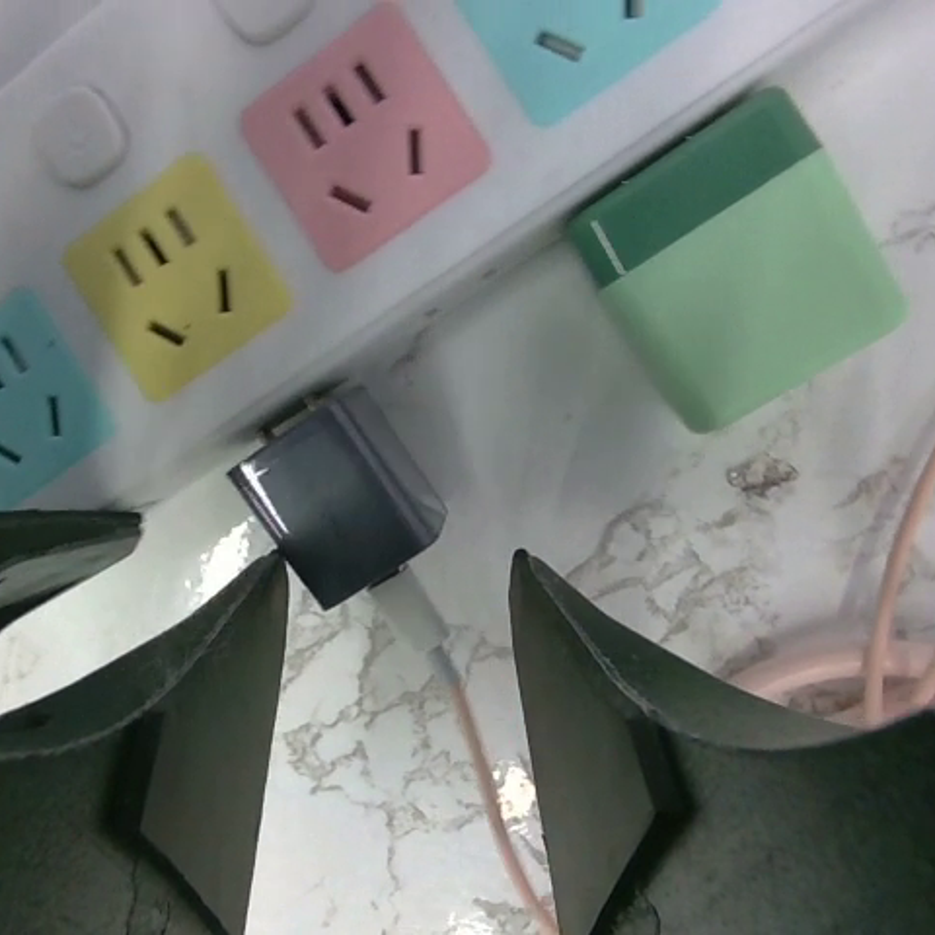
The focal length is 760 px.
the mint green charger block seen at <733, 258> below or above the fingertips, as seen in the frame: Above.
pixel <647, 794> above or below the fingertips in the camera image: Below.
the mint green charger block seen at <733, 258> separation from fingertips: 3.2 inches.
